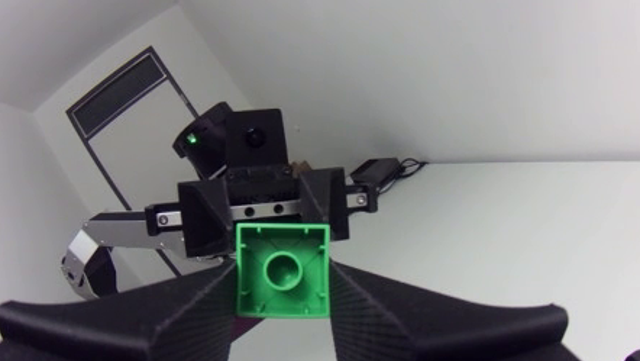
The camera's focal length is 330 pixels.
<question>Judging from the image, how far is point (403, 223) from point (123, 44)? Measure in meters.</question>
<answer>3.09</answer>
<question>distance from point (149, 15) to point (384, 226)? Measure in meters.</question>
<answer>2.91</answer>
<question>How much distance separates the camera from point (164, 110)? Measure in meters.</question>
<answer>2.72</answer>
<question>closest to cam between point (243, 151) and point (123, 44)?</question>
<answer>point (243, 151)</answer>
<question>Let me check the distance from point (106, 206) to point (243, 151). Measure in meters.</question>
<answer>2.98</answer>
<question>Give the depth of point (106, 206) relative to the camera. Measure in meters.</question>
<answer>2.54</answer>
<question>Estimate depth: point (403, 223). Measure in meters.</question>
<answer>0.83</answer>
